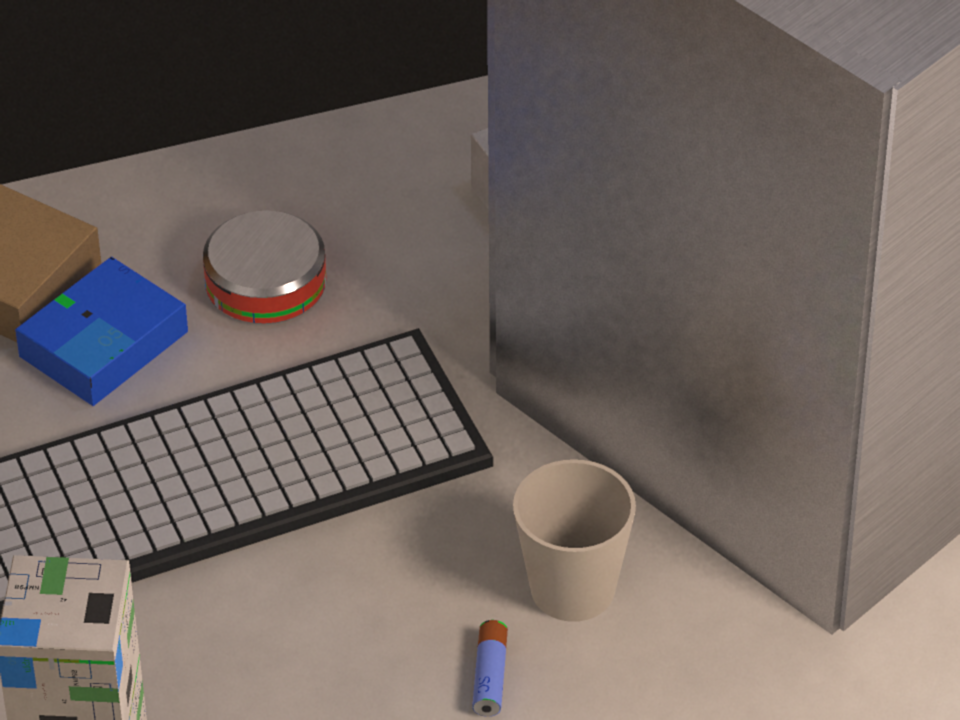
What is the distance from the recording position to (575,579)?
2.408 metres

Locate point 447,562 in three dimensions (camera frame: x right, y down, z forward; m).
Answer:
(-0.021, 0.133, 2.484)

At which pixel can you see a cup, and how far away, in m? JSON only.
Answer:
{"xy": [573, 536], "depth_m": 2.471}

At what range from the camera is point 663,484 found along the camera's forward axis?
249.2cm

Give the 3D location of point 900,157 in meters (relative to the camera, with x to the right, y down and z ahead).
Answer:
(0.238, -0.115, 2.145)

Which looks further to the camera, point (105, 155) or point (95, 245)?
point (105, 155)

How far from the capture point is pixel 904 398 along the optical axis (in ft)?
7.617

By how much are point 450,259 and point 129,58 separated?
0.579 meters

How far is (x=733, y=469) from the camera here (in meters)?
2.420

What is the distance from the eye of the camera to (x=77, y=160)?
3.218 m

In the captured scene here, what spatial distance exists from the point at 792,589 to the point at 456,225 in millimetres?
415

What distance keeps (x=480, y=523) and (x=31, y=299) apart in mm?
356

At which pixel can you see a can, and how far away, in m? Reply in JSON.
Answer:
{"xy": [264, 267], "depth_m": 2.623}

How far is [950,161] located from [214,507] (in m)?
0.580

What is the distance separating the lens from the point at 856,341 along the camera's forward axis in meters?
2.244

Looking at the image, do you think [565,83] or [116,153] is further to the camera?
[116,153]

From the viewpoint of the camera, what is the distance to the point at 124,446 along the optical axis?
2537mm

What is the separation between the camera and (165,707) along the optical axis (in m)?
2.403

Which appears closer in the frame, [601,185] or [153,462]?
[601,185]
